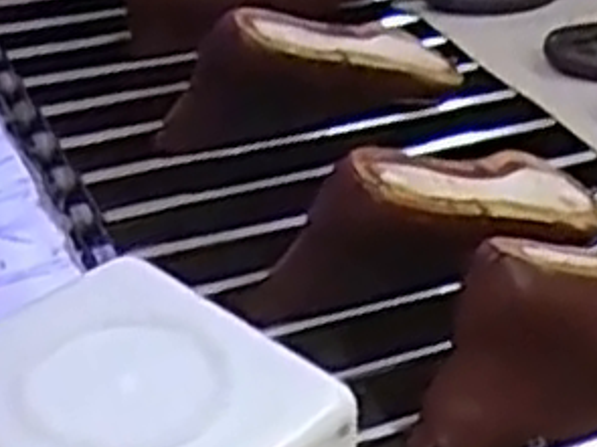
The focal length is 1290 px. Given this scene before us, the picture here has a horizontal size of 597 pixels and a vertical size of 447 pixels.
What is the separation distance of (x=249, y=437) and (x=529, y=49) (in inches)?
33.74

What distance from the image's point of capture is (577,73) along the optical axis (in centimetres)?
123.9

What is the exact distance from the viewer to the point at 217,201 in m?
1.041

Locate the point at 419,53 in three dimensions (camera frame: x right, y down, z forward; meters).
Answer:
(0.110, -0.154, 1.162)

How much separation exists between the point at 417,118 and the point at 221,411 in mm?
677

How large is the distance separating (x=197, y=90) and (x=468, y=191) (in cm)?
31.7

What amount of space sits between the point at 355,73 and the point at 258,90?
0.085 metres

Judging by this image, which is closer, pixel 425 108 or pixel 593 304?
pixel 593 304

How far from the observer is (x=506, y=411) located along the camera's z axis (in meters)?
0.789

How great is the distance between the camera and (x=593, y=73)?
1.236m

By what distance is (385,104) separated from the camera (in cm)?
114.1

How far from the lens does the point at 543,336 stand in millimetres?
781

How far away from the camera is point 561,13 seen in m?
1.374

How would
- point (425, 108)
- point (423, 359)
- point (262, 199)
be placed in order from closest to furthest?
point (423, 359) < point (262, 199) < point (425, 108)

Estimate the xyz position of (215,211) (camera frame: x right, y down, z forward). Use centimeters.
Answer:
(-6.6, -1.0, 103.5)

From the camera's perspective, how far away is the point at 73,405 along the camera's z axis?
1.697ft

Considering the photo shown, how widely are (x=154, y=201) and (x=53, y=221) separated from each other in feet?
0.368

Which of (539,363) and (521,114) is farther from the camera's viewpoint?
(521,114)

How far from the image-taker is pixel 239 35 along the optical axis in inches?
40.93

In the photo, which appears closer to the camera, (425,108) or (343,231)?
(343,231)

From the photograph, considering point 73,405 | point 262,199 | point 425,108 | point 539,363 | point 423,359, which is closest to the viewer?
point 73,405

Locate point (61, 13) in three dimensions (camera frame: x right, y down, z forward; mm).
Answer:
(-242, -216, 1318)

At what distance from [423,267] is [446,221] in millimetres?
42
